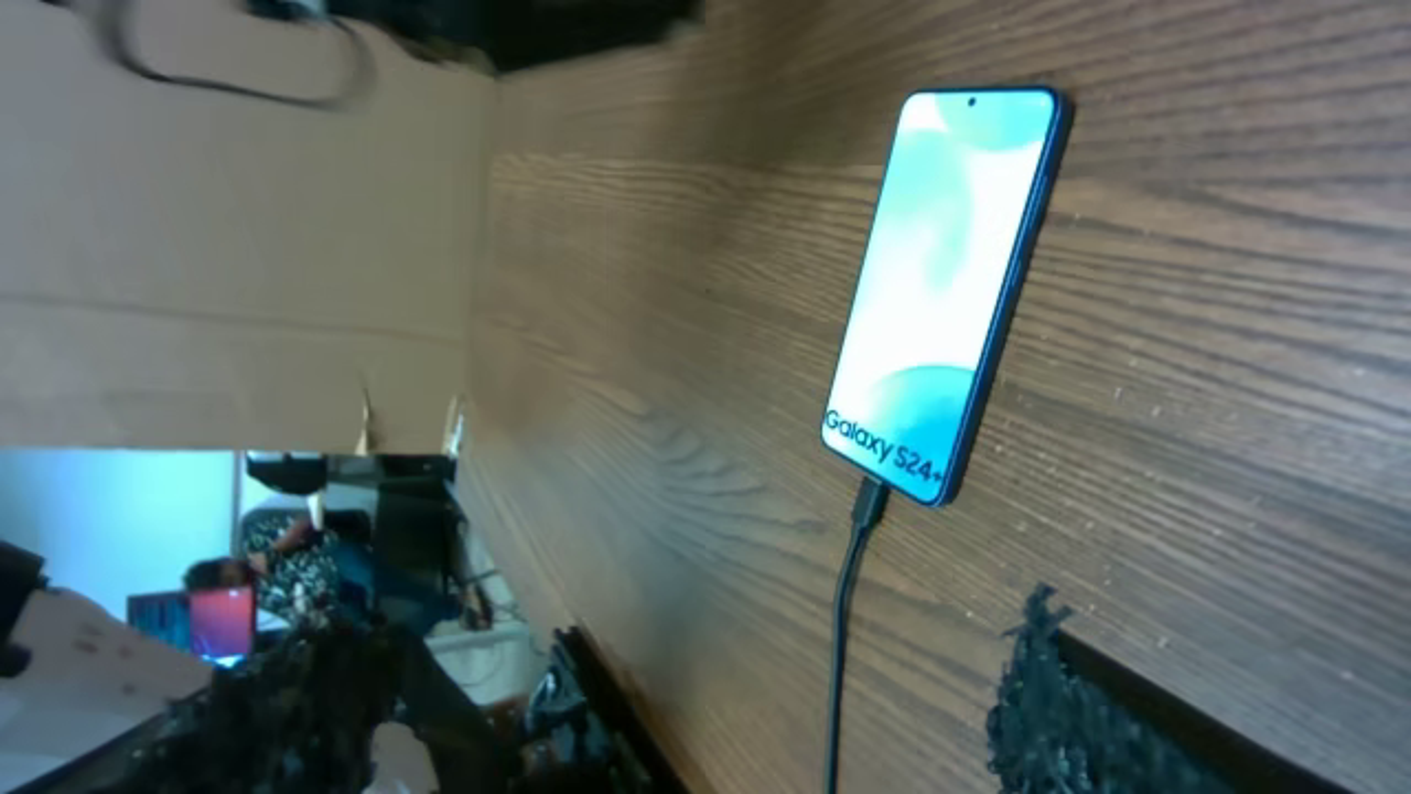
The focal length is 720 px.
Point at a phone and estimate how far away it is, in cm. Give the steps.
Location: (977, 144)
Endpoints: (882, 479), (993, 89)
Apparent size = sqrt((993 - 882)**2 + (479 - 89)**2) = 405 px
Actual size ~ 15.5 cm
Depth = focal length * actual size / apparent size = 720 * 15.5 / 405 = 27.6 cm
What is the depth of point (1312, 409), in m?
0.187
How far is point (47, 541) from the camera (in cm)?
309.7
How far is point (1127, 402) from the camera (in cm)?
22.6
